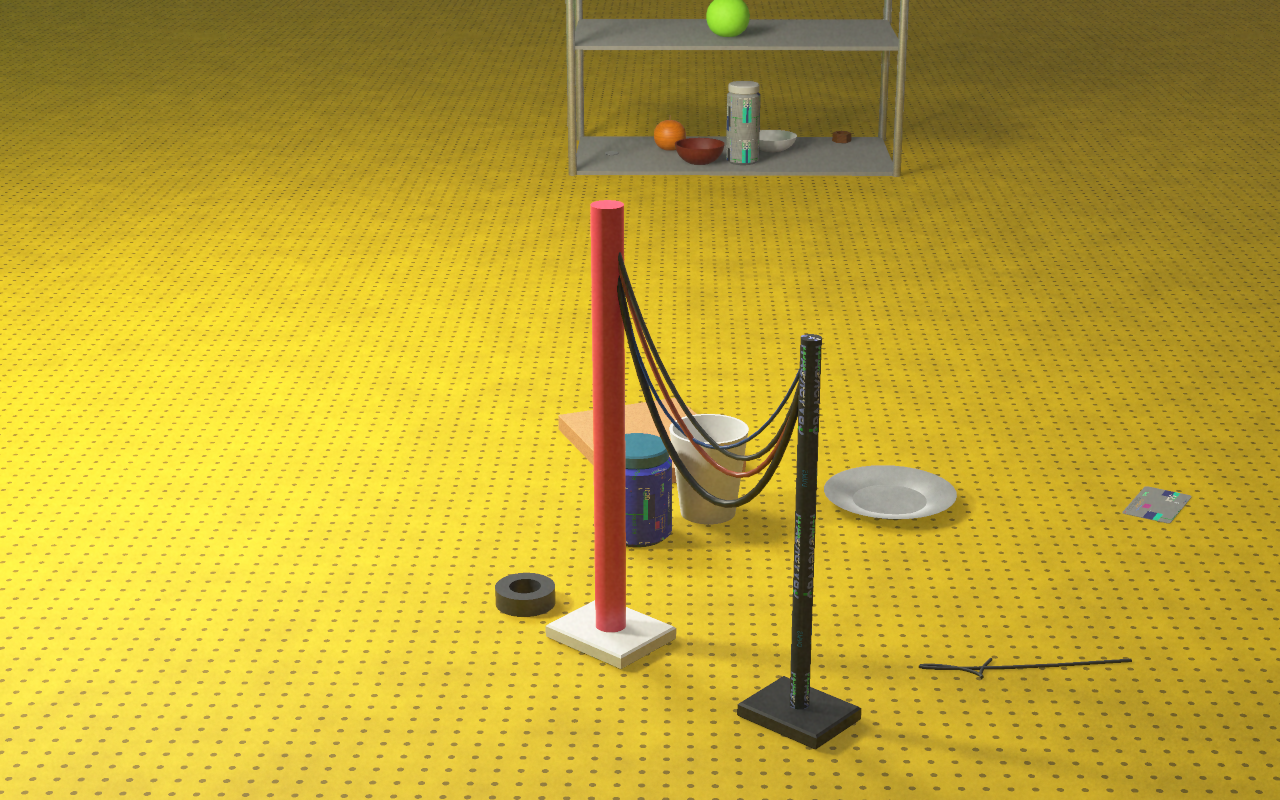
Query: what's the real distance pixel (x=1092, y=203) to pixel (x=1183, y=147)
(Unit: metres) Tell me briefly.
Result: About 0.49 m apart.
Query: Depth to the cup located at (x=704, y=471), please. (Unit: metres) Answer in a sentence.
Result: Its depth is about 2.05 m.
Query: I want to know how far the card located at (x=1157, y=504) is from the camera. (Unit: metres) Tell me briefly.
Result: 2.12 m from the camera.
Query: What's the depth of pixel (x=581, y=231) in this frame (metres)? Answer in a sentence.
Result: It's roughly 3.15 m from the lens.
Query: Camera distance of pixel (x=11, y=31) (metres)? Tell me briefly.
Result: 4.87 m or so.
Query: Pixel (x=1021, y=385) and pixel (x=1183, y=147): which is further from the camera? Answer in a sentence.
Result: That's pixel (x=1183, y=147).
